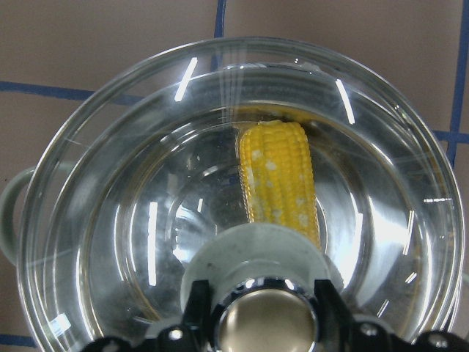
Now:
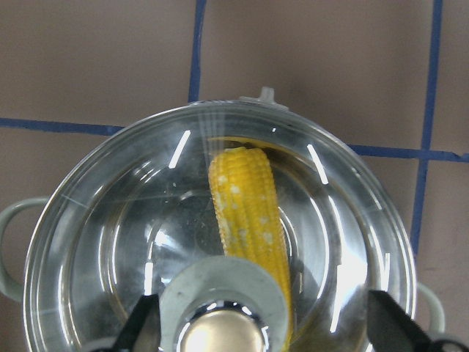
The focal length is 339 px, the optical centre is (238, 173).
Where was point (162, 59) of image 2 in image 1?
[186, 26]
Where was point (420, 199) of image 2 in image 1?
hidden
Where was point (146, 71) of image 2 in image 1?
[169, 38]
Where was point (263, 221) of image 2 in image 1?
[299, 202]
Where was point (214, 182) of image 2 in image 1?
[246, 156]
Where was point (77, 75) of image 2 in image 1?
[94, 39]
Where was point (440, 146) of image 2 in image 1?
out of view
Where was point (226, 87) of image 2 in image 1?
hidden
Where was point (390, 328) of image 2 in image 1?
on the gripper
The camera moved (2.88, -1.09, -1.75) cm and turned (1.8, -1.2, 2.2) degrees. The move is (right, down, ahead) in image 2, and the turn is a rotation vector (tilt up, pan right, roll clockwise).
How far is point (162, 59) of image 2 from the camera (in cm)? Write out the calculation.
Match in image 1: (186, 26)
Lens distortion: small
Corrected for the turn = (186, 26) rotated by (-1.8, 1.2, -2.2) degrees = (189, 41)
Disparity in x = 189 - 162 = 27 px
Pixels from centre = 189 - 238 = -49 px
Depth = (focal length · move right - pixels from centre · move ahead) / disparity = (339 · 2.88 - (-49) · (-1.75)) / 27 = (976.32 - 85.75) / 27 = 890.57 / 27 = 33.0 cm
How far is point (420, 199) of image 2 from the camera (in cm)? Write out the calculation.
Match in image 1: hidden, so can't triangulate
Depth by eye ≈ 35.0 cm
